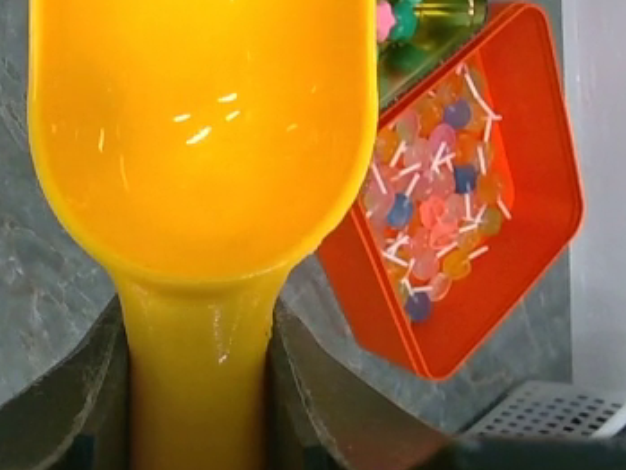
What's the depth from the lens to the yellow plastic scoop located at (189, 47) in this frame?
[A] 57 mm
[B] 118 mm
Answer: [B] 118 mm
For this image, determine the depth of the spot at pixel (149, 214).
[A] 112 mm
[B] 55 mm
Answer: [A] 112 mm
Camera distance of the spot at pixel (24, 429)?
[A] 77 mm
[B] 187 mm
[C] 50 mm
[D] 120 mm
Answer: [A] 77 mm
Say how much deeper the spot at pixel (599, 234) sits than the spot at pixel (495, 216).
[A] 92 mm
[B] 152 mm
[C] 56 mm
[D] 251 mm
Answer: [A] 92 mm
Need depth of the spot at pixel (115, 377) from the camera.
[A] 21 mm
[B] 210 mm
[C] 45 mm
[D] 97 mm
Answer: [D] 97 mm
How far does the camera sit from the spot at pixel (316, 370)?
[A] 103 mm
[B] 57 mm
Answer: [A] 103 mm
